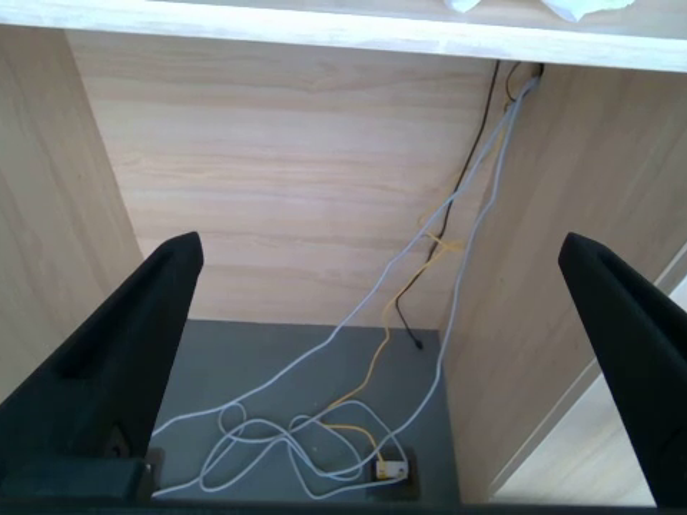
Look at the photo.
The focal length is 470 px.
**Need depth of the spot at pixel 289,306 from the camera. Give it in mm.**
about 1270 millimetres

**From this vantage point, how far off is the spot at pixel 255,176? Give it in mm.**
about 975 millimetres

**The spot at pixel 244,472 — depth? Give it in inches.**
about 42 inches

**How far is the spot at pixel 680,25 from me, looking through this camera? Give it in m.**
about 0.26 metres

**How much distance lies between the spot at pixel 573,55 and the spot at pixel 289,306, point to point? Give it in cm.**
about 108 centimetres

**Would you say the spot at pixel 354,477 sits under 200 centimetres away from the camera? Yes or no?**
yes

